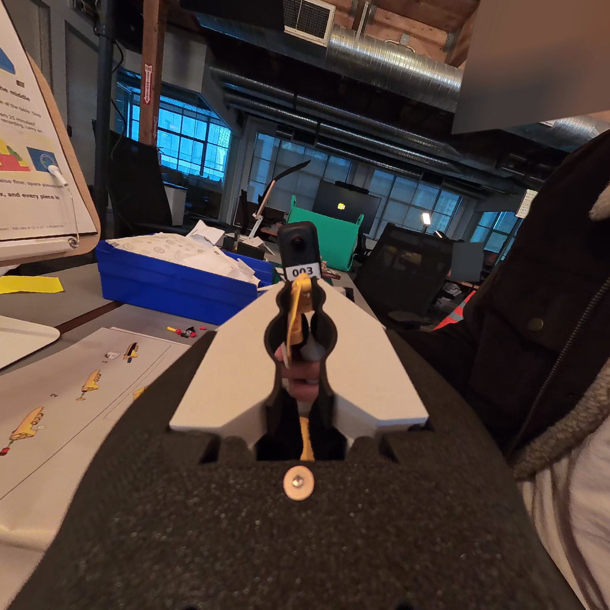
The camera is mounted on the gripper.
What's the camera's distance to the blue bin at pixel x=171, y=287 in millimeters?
455 mm
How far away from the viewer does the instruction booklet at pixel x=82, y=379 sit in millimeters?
285 mm
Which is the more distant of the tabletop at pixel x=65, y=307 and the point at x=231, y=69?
the point at x=231, y=69
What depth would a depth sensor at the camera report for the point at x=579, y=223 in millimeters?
251 mm
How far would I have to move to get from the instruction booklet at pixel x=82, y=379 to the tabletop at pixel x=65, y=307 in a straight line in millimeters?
200 mm
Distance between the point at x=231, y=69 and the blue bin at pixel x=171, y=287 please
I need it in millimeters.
5954 mm
